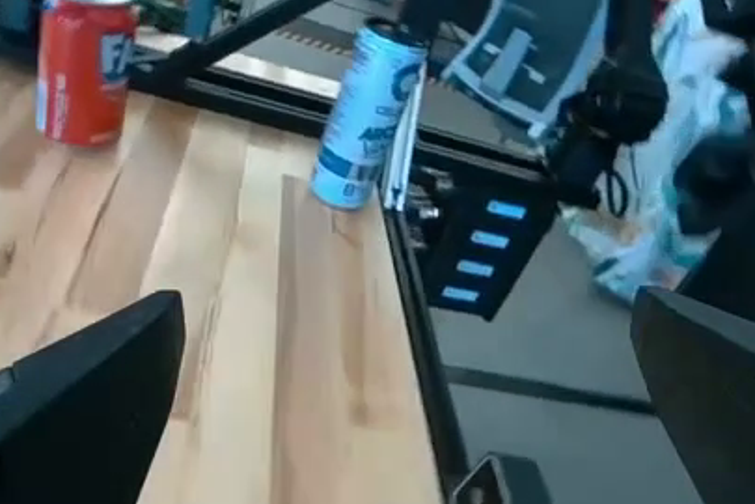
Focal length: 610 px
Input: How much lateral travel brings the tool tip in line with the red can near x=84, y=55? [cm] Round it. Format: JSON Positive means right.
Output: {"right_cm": -21}
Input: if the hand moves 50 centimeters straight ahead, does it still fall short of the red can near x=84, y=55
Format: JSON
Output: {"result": false}
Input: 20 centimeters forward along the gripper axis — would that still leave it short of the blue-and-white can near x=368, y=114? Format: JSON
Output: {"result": true}
